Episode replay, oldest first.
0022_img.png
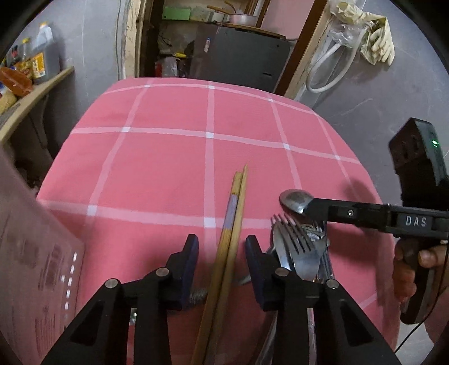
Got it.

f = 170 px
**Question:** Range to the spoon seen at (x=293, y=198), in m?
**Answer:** 0.154

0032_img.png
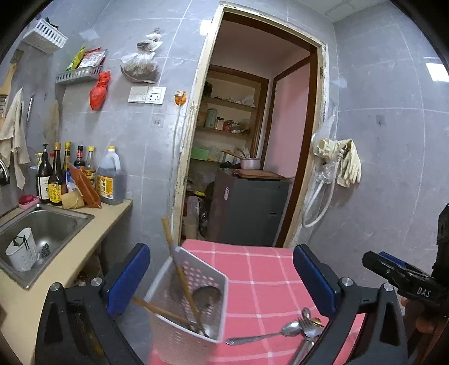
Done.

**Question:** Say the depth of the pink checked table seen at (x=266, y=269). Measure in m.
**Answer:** 0.447

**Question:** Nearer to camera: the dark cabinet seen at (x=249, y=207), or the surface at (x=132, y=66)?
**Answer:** surface at (x=132, y=66)

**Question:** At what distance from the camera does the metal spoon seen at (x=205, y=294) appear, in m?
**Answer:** 0.206

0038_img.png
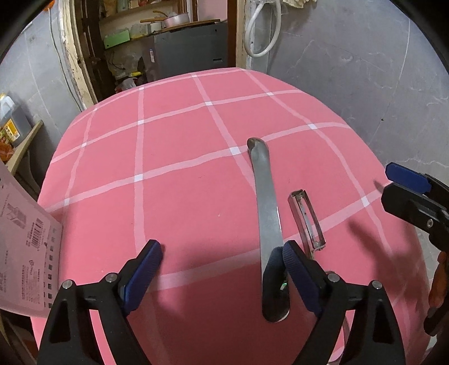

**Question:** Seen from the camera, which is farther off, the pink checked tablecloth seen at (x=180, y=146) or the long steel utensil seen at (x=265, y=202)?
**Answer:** pink checked tablecloth

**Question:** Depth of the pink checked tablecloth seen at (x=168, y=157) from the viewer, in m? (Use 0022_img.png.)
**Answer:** 0.162

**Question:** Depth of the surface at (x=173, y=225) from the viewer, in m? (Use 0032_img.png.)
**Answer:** 0.843

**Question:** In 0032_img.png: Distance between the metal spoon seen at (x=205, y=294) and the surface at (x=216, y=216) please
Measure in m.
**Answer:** 1.334

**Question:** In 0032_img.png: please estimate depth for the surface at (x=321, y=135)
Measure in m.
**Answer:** 0.801

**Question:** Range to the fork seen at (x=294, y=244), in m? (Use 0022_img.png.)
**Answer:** 0.120

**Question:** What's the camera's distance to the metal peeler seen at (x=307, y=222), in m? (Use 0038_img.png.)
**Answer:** 0.123

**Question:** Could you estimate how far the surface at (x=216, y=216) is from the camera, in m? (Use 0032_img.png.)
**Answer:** 1.539

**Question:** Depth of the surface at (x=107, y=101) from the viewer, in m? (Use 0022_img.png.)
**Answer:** 0.191

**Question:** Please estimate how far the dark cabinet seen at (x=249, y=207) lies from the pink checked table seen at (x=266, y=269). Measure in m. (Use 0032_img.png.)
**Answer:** 0.869

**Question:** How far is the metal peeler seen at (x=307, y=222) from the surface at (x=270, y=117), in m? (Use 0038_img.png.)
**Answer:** 0.142

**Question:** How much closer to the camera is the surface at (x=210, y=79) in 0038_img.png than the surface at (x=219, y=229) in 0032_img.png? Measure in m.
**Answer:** 1.172

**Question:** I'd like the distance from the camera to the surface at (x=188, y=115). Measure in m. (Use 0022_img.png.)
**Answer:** 0.198

